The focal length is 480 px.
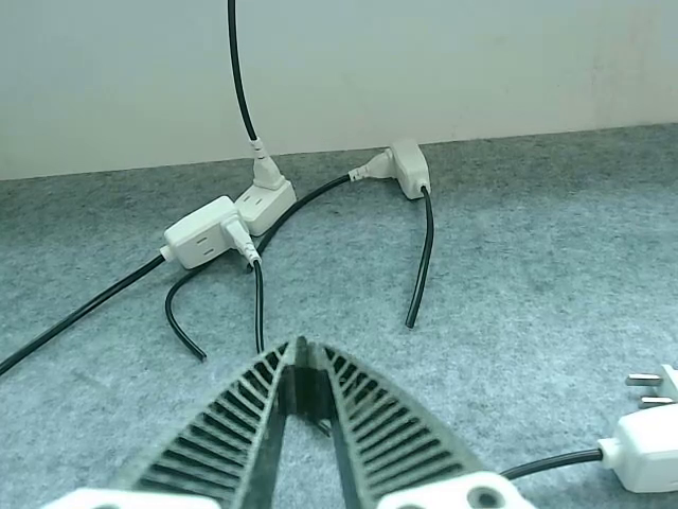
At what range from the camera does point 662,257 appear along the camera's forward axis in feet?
0.946

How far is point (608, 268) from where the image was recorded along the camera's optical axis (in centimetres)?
28.5

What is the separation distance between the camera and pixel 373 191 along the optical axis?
38.0cm

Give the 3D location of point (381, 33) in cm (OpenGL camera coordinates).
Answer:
(2.4, 17.4, -37.7)

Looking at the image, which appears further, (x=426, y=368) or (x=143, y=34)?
(x=143, y=34)

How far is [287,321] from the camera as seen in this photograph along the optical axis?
27.8 centimetres

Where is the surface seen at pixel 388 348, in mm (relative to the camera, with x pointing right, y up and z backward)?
(19, -49, -254)

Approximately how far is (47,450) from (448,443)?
0.726 feet

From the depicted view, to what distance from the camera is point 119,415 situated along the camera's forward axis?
9.42 inches

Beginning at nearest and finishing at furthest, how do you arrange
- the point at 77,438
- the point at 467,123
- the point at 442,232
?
the point at 77,438 → the point at 442,232 → the point at 467,123

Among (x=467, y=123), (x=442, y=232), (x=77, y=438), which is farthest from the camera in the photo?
(x=467, y=123)

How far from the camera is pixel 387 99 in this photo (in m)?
0.410

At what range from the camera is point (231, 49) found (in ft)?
0.944

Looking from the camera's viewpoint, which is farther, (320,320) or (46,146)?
(46,146)

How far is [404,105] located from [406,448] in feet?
1.202

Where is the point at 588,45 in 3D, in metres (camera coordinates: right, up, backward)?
(0.188, 0.167, -0.382)

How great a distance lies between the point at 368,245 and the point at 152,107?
0.238m

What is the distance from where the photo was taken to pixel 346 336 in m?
0.264

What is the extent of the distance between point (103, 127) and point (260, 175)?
18.0cm

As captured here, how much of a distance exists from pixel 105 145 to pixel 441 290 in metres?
0.340

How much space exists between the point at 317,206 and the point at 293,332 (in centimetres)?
13.0

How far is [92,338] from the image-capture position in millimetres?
282

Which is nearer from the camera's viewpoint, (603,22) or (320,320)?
(320,320)
